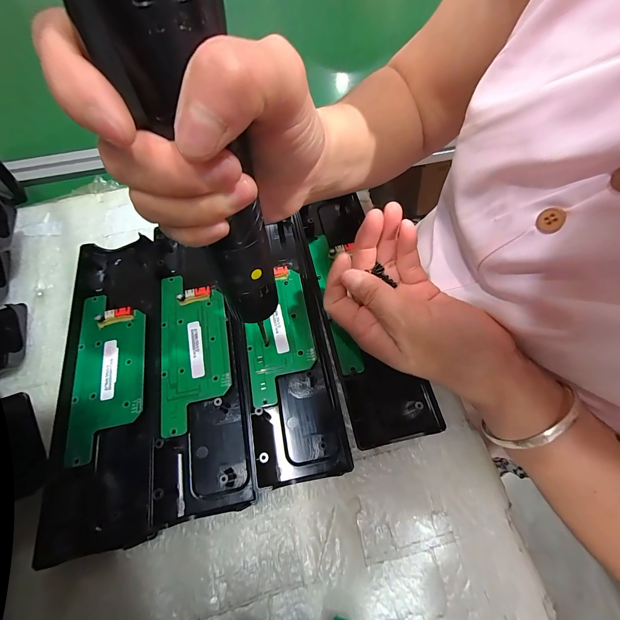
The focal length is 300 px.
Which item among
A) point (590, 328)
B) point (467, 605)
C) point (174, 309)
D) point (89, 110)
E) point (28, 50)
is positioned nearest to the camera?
point (89, 110)

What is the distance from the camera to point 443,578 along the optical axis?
18.6 centimetres

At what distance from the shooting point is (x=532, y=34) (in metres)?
0.15

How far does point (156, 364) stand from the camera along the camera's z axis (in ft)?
0.79

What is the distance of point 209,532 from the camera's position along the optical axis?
0.654 feet

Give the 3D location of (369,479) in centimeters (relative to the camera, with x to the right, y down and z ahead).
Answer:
(4.2, 12.1, 21.3)

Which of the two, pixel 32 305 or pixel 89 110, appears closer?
pixel 89 110

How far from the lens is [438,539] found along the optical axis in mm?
195

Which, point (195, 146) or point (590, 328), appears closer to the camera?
point (195, 146)

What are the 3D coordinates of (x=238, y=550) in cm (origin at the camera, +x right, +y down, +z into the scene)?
(-4.7, 15.8, 19.4)

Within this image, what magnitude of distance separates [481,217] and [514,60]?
7.7cm

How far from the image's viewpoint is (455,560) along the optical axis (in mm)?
189

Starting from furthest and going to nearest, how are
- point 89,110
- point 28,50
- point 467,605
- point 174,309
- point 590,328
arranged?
point 28,50
point 174,309
point 467,605
point 590,328
point 89,110

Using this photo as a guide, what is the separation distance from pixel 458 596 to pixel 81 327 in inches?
13.31

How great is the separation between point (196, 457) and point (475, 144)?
0.28 meters

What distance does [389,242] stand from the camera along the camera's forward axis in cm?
20.0

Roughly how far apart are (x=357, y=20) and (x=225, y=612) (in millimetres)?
1178

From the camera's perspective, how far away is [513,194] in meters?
0.17

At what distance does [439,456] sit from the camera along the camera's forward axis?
0.710 ft

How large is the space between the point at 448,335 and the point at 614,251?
0.247 feet

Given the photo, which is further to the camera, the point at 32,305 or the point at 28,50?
the point at 28,50

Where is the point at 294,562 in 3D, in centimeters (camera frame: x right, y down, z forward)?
(-1.1, 16.4, 19.2)

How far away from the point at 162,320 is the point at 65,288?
0.377 ft
